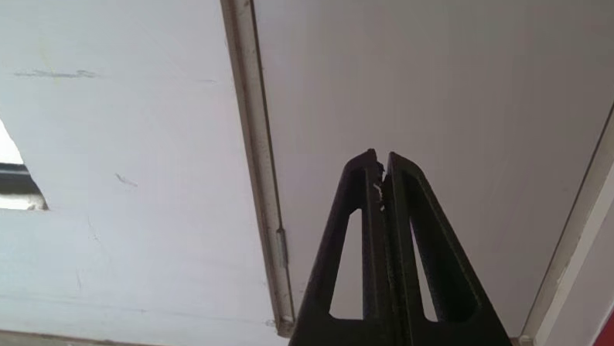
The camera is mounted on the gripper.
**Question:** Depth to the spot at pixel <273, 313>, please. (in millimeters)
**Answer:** 1080

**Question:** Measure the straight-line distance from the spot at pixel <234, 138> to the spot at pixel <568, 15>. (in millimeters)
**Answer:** 492

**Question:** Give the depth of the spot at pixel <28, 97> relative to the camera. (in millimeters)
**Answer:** 798

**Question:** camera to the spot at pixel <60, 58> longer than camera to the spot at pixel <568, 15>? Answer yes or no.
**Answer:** Yes.

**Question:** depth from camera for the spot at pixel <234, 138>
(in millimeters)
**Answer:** 790

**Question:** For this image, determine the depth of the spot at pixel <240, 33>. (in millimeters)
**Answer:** 710

